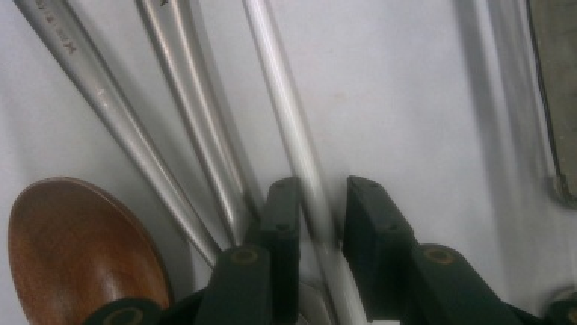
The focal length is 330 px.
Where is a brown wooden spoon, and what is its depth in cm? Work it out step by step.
Pixel: (71, 257)
Edge pixels: (14, 284), (142, 226)
Span in the image = √((142 - 14)² + (284 - 226)²) = 141 px
Real span ≈ 3.8 cm
Depth = focal length × real span / span in the image = 330 × 3.8 / 141 = 8.9 cm
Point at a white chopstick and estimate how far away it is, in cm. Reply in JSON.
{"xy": [281, 83], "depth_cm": 10.7}
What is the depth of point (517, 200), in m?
0.115
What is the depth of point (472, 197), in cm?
11.4
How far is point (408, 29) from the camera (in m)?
0.108
